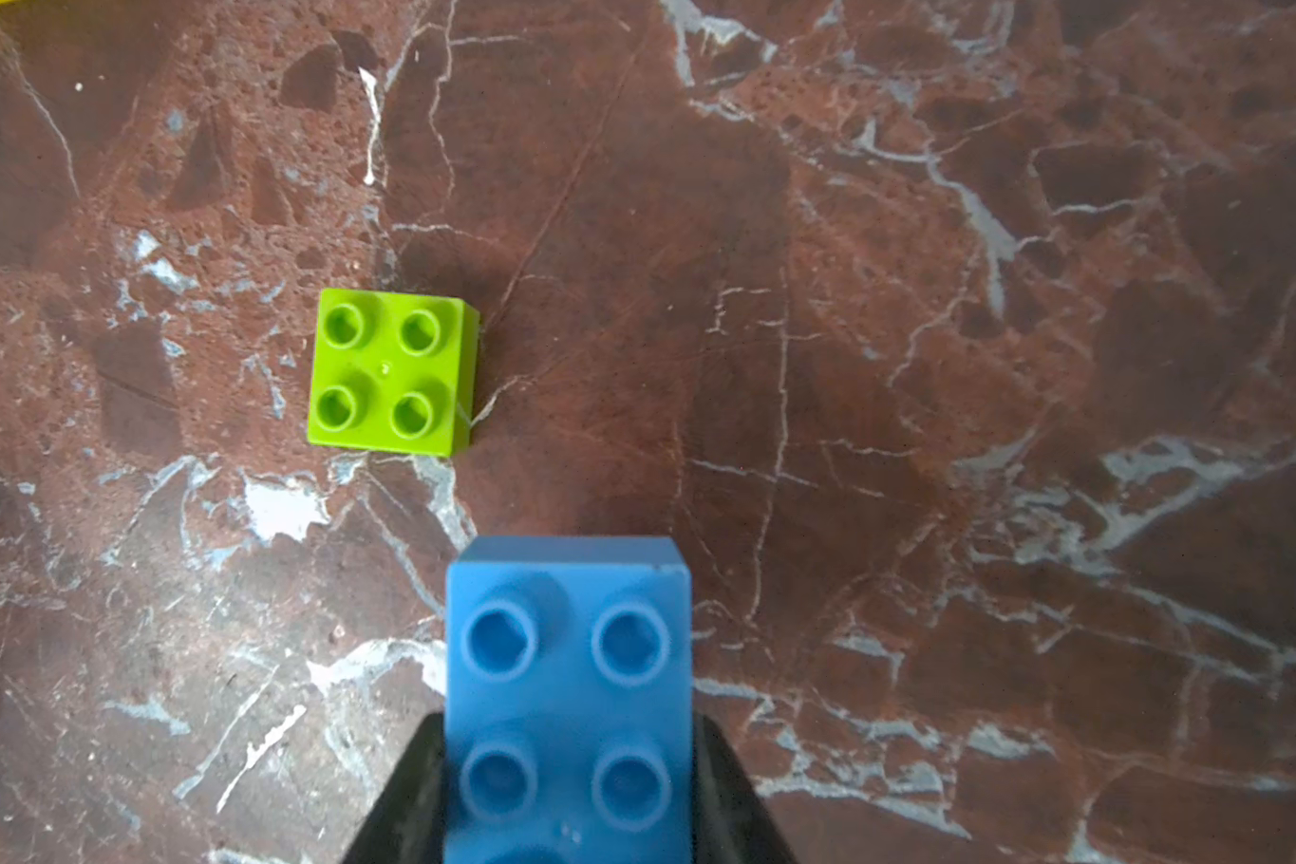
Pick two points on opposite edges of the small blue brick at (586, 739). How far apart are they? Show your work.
Actual size ~ 3.1 cm
Edge pixels: (446, 739), (690, 739)
Size in pixels = 690 - 446 = 244 px
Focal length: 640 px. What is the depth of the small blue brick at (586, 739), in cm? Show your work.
Distance from the camera = focal length * actual size / size in pixels = 640 * 3.1 / 244 = 8.1 cm
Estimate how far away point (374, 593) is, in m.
0.16
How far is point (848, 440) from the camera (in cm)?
15.1
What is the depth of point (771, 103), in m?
0.15
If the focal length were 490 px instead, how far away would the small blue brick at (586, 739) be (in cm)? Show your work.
Distance from the camera = focal length * actual size / size in pixels = 490 * 3.1 / 244 = 6.2 cm
